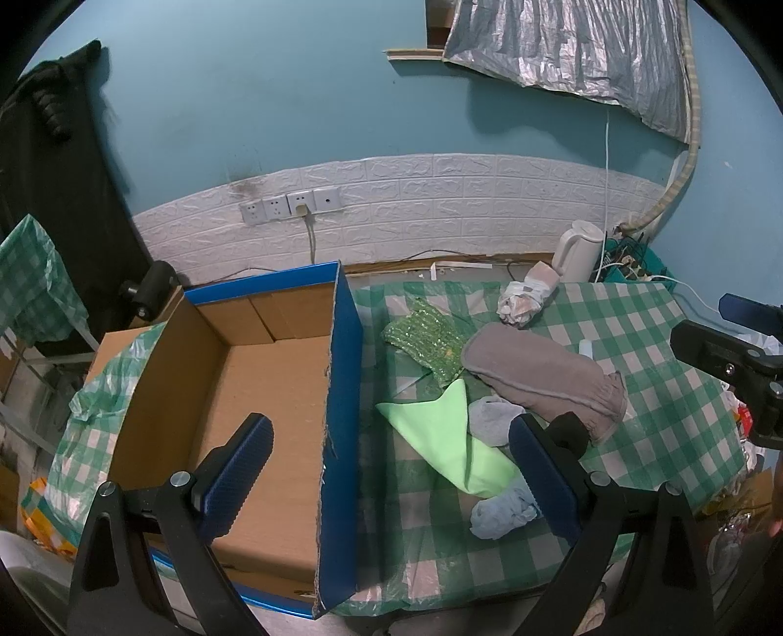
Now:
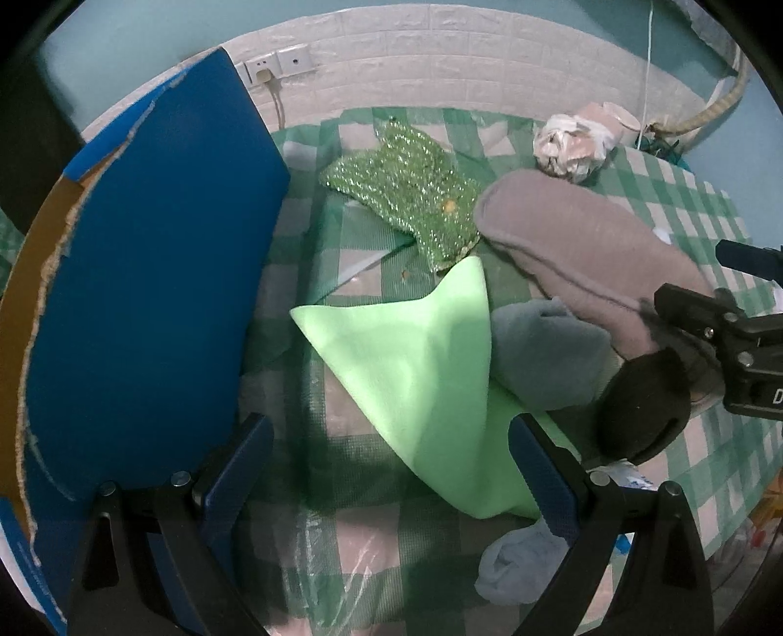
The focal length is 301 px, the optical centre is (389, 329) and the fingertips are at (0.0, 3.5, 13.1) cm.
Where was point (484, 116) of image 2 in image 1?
[470, 286]
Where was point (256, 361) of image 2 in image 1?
[355, 430]
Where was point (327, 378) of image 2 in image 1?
[394, 435]
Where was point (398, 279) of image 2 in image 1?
[424, 391]
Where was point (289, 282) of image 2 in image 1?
[369, 391]
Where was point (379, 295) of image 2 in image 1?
[415, 398]
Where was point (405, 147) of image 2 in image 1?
[425, 317]
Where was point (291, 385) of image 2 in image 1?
[374, 440]
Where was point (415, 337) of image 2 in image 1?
[434, 416]
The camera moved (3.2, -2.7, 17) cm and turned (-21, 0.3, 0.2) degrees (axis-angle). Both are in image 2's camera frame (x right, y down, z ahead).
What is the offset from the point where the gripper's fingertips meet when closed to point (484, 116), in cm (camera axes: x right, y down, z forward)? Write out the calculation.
In image 1: (470, 286)
Lens distortion: too large to triangulate
Depth by eye ≈ 20.3 cm
Right of the camera ≈ 8.2 cm
Down from the camera ≈ -18.5 cm
From the fingertips = (right, down, depth) - fingertips = (8.2, -18.5, 20.3) - (0.0, 3.5, 13.1) = (8.2, -22.0, 7.2) cm
Between the fingers? no
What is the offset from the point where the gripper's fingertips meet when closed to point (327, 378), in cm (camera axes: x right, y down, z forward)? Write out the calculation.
In image 1: (394, 435)
Lens distortion: small
With the camera's turn undone = (394, 435) rotated by (21, -0.3, -0.2) degrees = (392, 321)
Shift in x = 392 - 327 = 65 px
Pixels from centre = 392 - 389 = 3 px
Depth = (focal length × move right - pixels from centre × move ahead) / shift = (301 × 3.2 - 3 × 17) / 65 = (963.2 - 51) / 65 = 912.2 / 65 = 14.0 cm
Right of the camera = (x - centre x) × depth / focal length = (327 - 389) × 14.0 / 301 = -2.9 cm
Down from the camera = (y - centre y) × depth / focal length = (378 - 329) × 14.0 / 301 = 2.3 cm
From the fingertips = (right, down, depth) - fingertips = (-2.9, 2.3, 14.0) - (0.0, 3.5, 13.1) = (-2.9, -1.2, 0.9) cm
Between the fingers? maybe
